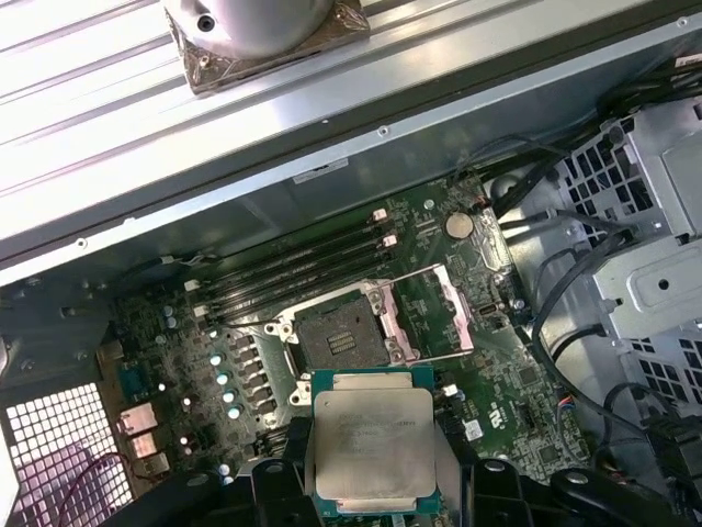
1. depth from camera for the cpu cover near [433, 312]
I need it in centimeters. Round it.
33
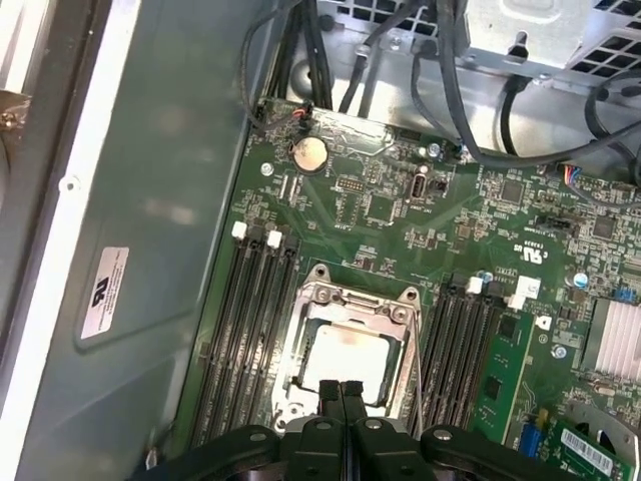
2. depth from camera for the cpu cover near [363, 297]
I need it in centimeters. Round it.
23
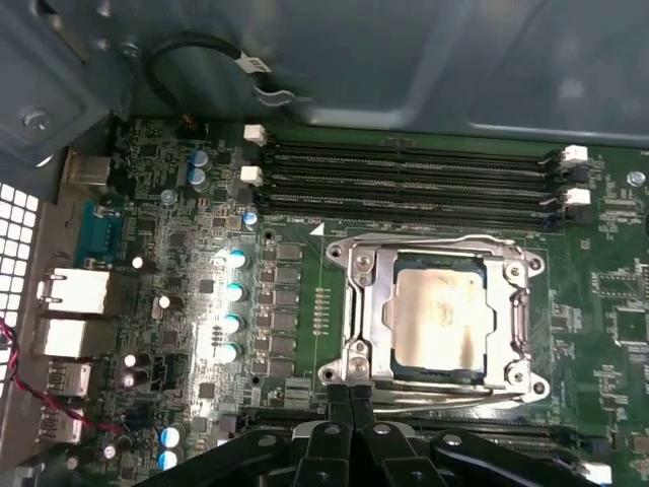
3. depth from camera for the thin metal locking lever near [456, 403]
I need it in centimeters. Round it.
18
